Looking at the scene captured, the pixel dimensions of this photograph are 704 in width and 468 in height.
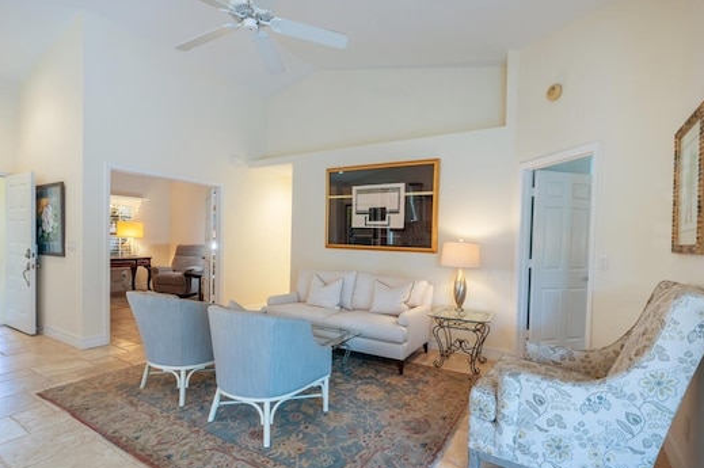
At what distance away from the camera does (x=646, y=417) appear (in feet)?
5.44

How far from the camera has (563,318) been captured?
4.08 metres

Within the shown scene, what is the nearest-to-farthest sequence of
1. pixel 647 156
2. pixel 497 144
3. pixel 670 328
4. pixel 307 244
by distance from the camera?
pixel 670 328 → pixel 647 156 → pixel 497 144 → pixel 307 244

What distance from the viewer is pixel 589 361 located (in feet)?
7.82

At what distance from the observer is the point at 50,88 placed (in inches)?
169

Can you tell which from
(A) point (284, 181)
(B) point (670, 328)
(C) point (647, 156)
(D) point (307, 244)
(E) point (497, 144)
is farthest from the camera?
(A) point (284, 181)

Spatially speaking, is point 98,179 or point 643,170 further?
point 98,179

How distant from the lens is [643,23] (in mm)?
2657

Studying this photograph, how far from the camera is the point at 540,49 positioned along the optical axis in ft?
11.8

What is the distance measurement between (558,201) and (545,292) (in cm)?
101

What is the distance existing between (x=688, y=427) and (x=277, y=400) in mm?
2419

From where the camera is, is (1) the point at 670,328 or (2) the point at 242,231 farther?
(2) the point at 242,231

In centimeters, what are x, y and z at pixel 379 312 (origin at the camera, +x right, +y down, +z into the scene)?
(30, 88, 405)

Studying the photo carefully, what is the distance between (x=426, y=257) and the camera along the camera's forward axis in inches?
176

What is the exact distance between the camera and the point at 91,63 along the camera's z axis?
3932 mm

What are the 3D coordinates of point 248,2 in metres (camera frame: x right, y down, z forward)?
(-0.63, -1.41, 2.18)

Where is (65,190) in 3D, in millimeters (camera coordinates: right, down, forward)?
(-3326, -505, 4118)

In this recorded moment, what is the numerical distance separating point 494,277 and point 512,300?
0.98ft

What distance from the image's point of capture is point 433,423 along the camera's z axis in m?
2.63

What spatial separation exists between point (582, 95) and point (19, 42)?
6.08 metres

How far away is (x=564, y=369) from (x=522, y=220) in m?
1.82

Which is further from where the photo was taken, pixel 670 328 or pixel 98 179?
pixel 98 179

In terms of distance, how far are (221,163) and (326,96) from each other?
1.94 meters
